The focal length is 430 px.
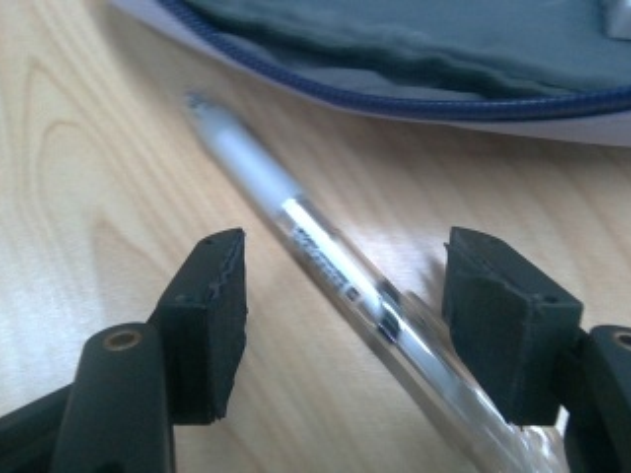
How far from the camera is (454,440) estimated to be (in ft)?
0.30

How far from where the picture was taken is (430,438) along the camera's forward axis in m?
0.10

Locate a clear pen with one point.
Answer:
(336,270)

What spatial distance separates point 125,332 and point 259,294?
49 mm

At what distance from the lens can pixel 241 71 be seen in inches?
5.48

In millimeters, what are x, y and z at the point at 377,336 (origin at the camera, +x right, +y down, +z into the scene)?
(15, 25, 107)

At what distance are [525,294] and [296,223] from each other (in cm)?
6.3

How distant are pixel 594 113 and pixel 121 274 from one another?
120 mm

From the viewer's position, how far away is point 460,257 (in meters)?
0.09

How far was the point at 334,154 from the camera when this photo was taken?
12.6cm

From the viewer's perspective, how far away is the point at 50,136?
0.14 meters

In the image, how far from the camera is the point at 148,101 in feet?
0.45

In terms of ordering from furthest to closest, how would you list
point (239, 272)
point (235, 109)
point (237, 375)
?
point (235, 109) > point (237, 375) > point (239, 272)

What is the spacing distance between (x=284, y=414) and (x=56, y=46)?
5.74 inches

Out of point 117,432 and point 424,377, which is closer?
point 117,432

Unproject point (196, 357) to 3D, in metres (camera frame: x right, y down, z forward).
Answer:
(-0.019, 0.019, 0.067)

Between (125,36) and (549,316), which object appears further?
(125,36)

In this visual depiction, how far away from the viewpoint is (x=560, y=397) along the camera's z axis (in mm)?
67
